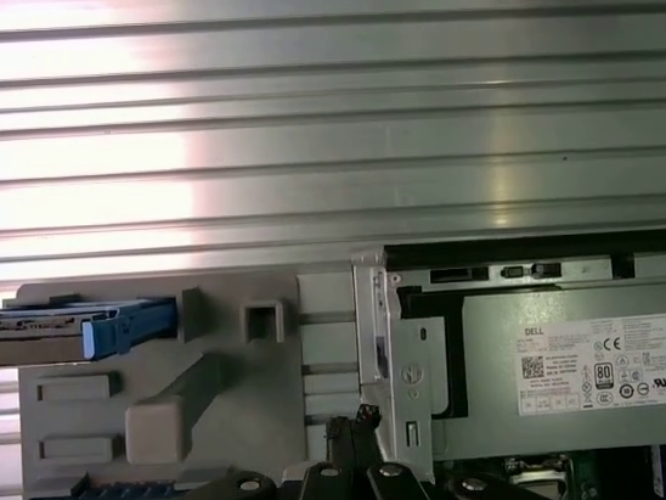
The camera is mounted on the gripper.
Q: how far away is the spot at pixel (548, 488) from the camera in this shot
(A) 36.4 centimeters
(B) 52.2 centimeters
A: (A)
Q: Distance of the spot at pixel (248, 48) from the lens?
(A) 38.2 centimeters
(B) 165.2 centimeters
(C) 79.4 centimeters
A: (A)
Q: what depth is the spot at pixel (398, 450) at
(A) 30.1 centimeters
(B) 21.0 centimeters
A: (B)
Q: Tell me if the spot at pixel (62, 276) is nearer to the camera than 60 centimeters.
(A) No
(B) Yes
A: (B)
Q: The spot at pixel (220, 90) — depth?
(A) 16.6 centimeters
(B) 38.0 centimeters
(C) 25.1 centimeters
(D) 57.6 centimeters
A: (B)
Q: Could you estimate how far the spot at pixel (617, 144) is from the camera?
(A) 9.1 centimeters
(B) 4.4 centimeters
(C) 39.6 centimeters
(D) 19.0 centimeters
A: (C)
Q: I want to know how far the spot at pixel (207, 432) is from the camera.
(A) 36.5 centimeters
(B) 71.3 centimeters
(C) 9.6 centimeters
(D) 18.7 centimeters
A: (A)
